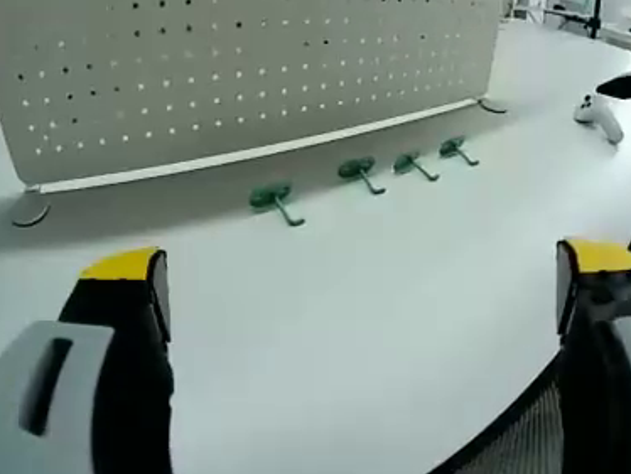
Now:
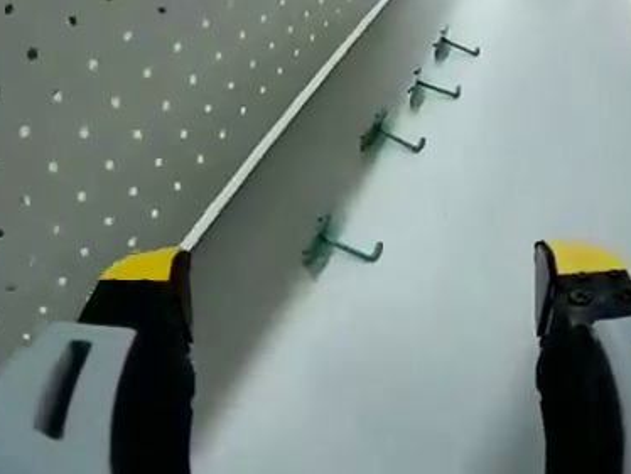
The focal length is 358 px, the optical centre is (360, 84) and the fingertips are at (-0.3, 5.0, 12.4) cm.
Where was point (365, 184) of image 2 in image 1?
[325, 192]
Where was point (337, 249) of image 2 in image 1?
[278, 209]
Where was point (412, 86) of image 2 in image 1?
[401, 159]
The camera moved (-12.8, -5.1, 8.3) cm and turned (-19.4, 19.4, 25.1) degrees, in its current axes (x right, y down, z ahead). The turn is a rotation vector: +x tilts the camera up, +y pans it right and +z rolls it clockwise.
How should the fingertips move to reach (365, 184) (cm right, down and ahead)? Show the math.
Match in image 1: (325, 192)
Lens distortion: small
With the camera's turn undone = (325, 192) rotated by (19.4, -19.4, -25.1) degrees = (227, 105)
Parallax in x = 227 − 365 = -138 px
Pixels from centre = 227 − 360 = -133 px
Depth = (focal length × move right − pixels from centre × move ahead) / parallax = (358 × (-12.8) − (-133) × 8.3) / (-138) = (-4582.4 − (-1103.9)) / (-138) = -3478.5 / (-138) = 25.2 cm
Right of the camera ≈ 0.3 cm
Down from the camera ≈ 7.2 cm
Offset = (right, down, depth) − fingertips = (0.3, 7.2, 25.2) − (-0.3, 5.0, 12.4) = (0.6, 2.2, 12.8) cm
Between the fingers? no
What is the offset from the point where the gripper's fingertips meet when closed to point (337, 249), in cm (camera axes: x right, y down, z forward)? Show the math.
Match in image 1: (278, 209)
Lens distortion: large, but it mostly cancels out here
With the camera's turn undone = (278, 209) rotated by (19.4, -19.4, -25.1) degrees = (190, 143)
Parallax in x = 190 − 337 = -147 px
Pixels from centre = 190 − 360 = -170 px
Depth = (focal length × move right − pixels from centre × move ahead) / parallax = (358 × (-12.8) − (-170) × 8.3) / (-147) = (-4582.4 − (-1411)) / (-147) = -3171.4 / (-147) = 21.6 cm
Right of the camera ≈ -1.5 cm
Down from the camera ≈ 10.7 cm
Offset = (right, down, depth) − fingertips = (-1.5, 10.7, 21.6) − (-0.3, 5.0, 12.4) = (-1.2, 5.7, 9.2) cm
Between the fingers? no
